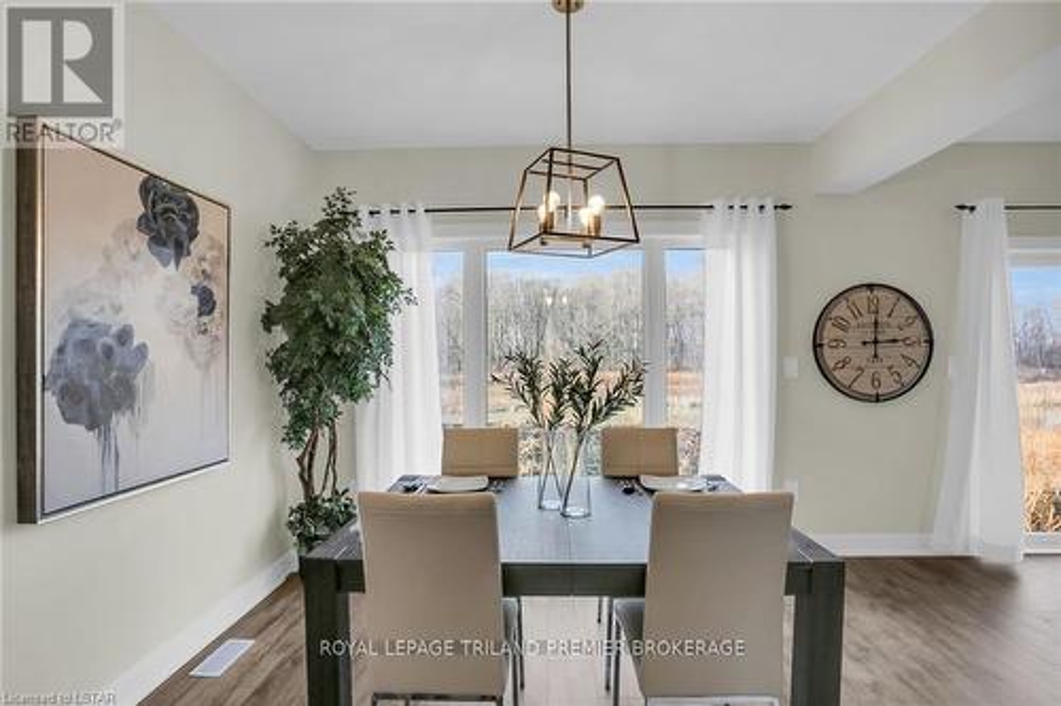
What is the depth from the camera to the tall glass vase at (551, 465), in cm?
247.8
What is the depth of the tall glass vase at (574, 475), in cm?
242.8
